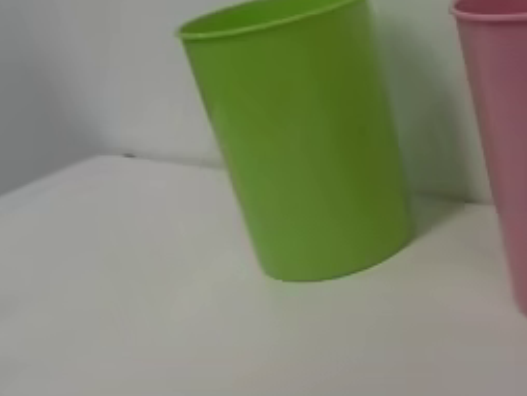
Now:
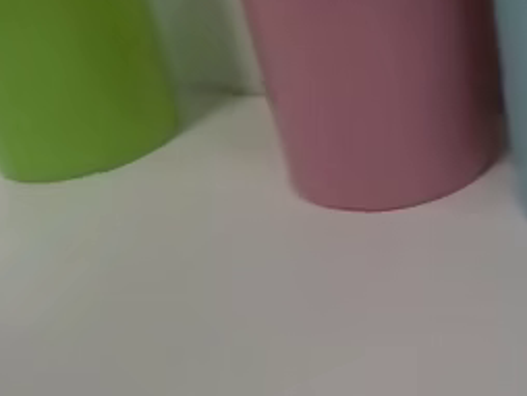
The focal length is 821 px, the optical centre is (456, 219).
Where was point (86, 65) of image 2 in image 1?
[340, 181]
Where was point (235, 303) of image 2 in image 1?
out of view
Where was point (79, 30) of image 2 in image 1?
[338, 151]
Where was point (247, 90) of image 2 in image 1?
[475, 199]
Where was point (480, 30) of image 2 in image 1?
out of view
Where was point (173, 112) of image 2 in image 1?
[409, 220]
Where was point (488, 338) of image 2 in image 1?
out of view
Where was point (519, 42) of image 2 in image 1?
out of view
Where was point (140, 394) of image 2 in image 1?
out of view
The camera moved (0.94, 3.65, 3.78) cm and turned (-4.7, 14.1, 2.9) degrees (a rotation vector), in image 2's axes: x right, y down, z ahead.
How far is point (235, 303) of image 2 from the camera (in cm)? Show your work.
Match in image 1: out of view, so can't triangulate
Estimated depth ≈ 45.5 cm
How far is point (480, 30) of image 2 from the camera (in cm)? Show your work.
Match in image 1: out of view, so can't triangulate
Estimated depth ≈ 51.0 cm
